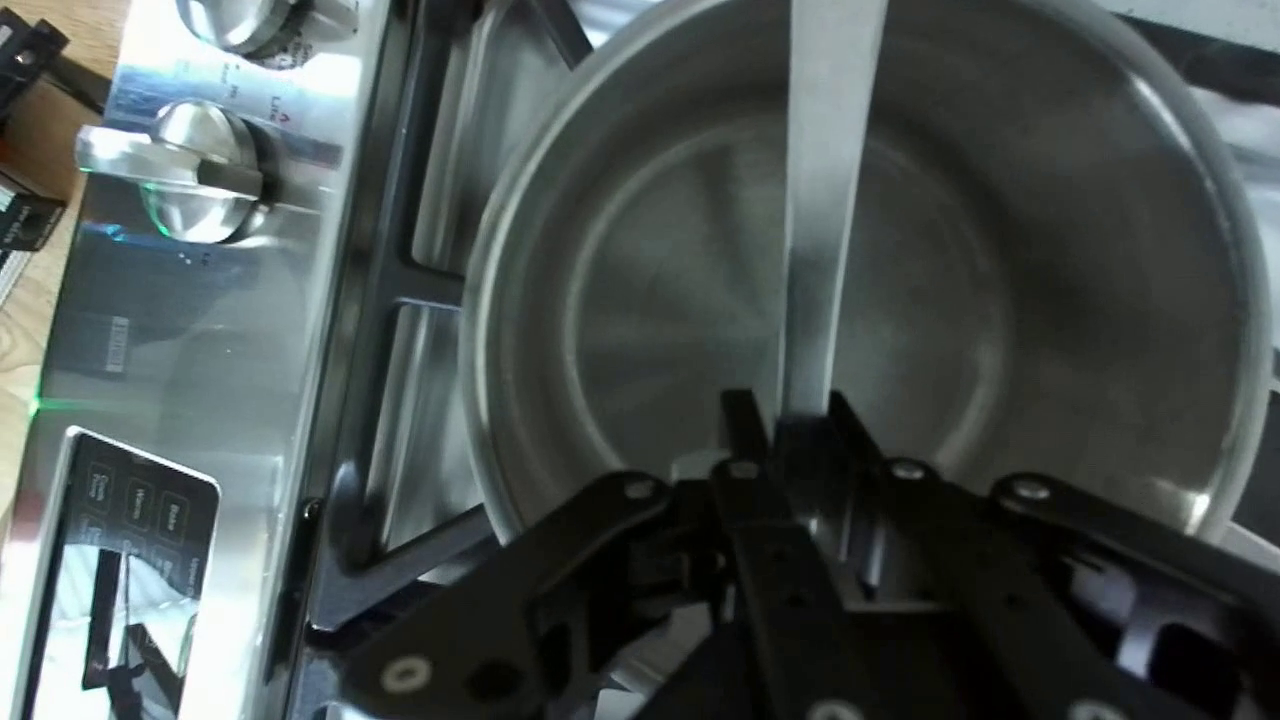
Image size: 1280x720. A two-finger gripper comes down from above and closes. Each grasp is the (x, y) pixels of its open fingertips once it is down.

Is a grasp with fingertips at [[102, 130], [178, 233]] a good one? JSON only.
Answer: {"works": false, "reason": "slips"}

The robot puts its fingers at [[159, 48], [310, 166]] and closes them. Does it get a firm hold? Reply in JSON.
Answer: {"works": false, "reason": "slips"}

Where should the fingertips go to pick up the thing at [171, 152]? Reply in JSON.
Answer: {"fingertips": [[131, 99], [274, 224]]}

